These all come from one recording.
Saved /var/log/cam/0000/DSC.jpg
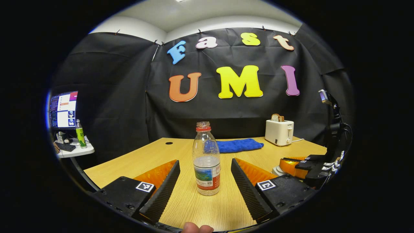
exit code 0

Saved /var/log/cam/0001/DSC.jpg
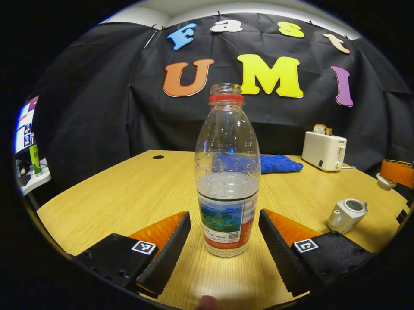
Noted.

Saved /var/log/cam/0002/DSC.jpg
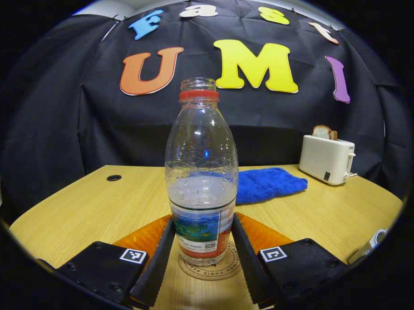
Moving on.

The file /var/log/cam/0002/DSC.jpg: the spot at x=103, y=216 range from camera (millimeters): 196
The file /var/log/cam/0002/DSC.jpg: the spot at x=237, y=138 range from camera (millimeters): 487
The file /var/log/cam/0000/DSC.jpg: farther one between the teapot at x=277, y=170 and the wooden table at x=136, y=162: wooden table
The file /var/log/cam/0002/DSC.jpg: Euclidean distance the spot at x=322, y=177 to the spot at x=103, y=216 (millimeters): 565
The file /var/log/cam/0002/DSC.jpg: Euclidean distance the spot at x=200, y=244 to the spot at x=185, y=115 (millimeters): 118
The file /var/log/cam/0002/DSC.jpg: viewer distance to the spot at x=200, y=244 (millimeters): 101
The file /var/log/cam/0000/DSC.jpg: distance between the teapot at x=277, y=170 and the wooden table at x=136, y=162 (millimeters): 501
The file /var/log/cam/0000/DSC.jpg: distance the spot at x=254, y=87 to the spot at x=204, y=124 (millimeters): 640
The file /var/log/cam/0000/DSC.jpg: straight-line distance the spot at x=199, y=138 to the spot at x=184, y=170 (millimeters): 219
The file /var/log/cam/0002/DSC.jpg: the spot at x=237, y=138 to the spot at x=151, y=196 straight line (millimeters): 346
